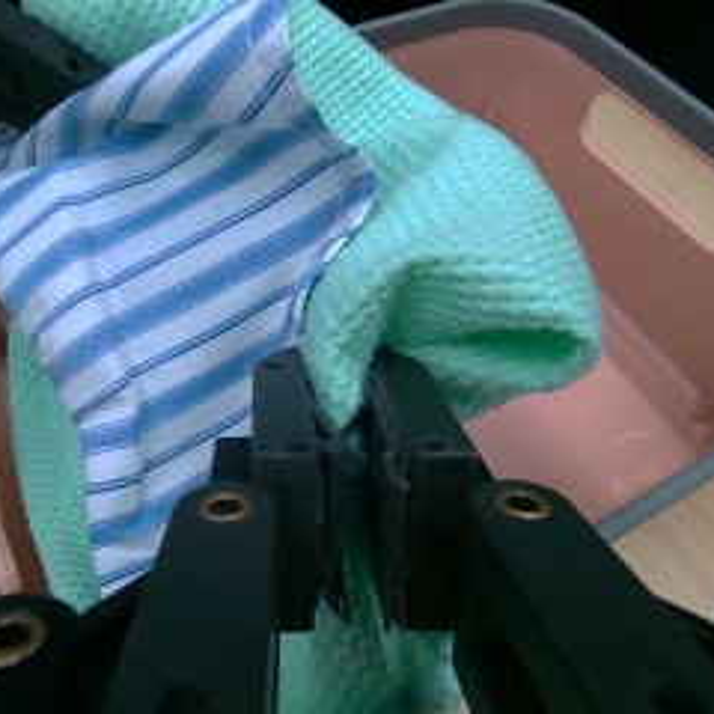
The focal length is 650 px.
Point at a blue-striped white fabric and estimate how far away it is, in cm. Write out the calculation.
Position in the image: (156, 218)
Opposite edges: (40, 359), (368, 203)
Size in pixels = √((368 − 40)² + (359 − 203)²) = 363 px
Real size ≈ 5.9 cm
Distance = focal length × real size / size in pixels = 650 × 5.9 / 363 = 10.6 cm
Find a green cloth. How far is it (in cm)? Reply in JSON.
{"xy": [456, 287], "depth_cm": 9.0}
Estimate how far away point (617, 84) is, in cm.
24.9
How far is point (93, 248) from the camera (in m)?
0.112
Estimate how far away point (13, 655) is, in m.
0.054
